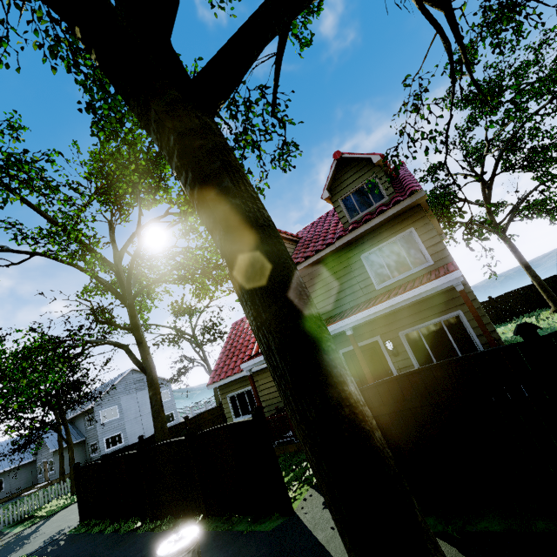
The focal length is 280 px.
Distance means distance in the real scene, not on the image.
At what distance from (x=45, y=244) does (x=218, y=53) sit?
1358 cm

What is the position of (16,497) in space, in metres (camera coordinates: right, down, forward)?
(-29.48, 24.67, 31.39)

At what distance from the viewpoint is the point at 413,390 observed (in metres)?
4.73

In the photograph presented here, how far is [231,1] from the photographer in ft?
27.5

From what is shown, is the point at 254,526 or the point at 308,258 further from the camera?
the point at 308,258

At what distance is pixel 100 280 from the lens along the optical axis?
15.8 m

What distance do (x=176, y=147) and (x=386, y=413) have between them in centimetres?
522

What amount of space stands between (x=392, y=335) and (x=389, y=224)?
388 centimetres

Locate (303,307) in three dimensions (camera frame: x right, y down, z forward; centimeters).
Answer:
(18, 21, 205)

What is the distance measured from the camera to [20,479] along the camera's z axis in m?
33.4

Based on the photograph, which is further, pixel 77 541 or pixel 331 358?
pixel 77 541

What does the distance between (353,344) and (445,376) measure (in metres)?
4.05

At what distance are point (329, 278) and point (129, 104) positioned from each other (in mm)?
9695

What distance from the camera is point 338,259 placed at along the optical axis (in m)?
10.8

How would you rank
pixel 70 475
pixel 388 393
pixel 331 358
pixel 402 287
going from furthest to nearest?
pixel 70 475 → pixel 402 287 → pixel 388 393 → pixel 331 358

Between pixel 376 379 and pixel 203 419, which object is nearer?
pixel 376 379

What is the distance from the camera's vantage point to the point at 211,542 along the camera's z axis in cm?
613

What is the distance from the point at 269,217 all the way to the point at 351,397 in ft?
4.94

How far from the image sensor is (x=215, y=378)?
1513 cm

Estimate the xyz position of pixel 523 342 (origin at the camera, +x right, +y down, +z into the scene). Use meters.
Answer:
(3.47, 0.91, 3.94)

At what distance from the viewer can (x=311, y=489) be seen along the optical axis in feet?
21.8

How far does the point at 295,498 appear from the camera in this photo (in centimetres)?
656

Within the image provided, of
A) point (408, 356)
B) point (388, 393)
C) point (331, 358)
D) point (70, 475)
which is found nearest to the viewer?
point (331, 358)
